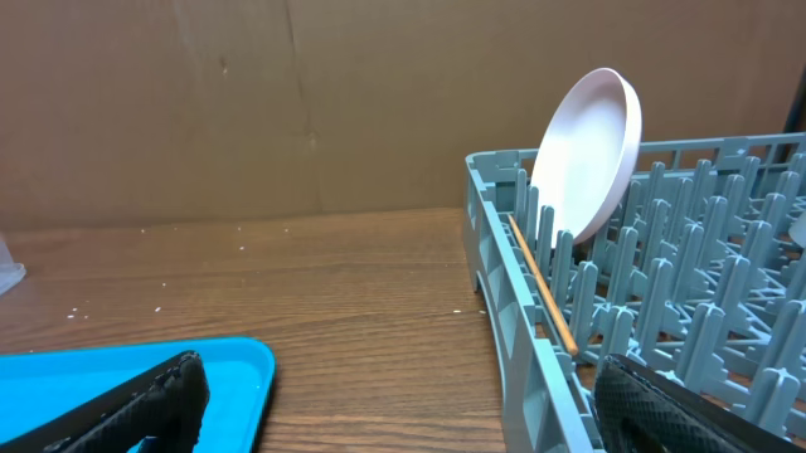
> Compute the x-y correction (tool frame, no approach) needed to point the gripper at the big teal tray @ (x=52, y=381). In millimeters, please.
Move 307 millimetres to the left and 203 millimetres down.
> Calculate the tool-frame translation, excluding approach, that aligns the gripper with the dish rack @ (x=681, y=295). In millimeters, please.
To center the dish rack @ (x=681, y=295) on the tool axis, the gripper moves 252 millimetres to the right and 137 millimetres down.
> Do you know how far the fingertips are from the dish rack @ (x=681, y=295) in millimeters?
Roughly 370 millimetres.
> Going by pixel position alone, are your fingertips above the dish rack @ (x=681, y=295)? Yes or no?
No.
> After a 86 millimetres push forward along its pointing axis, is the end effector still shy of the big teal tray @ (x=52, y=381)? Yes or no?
yes
